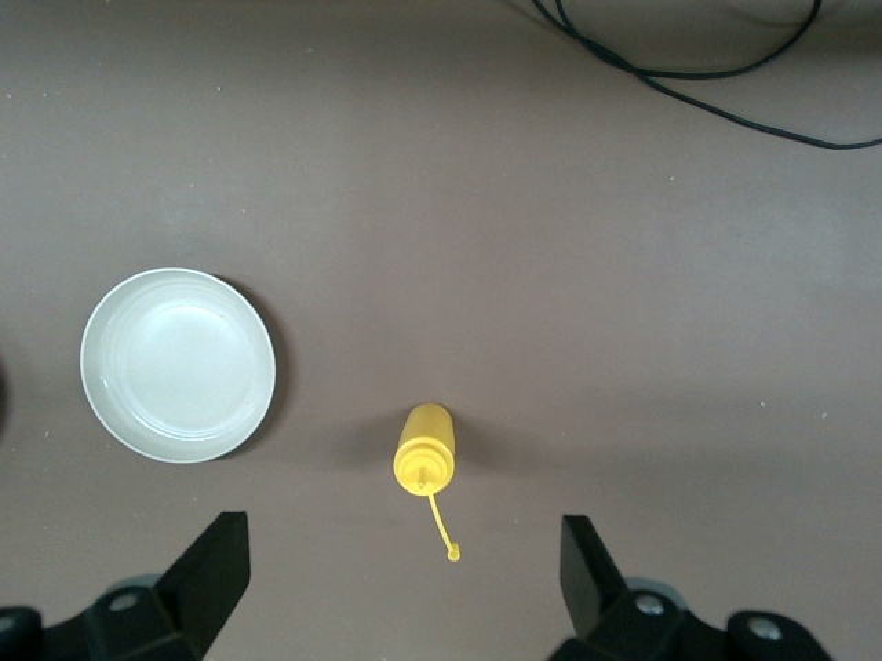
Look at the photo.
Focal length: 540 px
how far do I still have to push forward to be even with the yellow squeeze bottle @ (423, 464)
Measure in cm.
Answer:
24.2cm
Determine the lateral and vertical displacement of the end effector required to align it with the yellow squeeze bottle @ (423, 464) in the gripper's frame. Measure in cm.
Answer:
0.3cm to the left, 7.1cm down
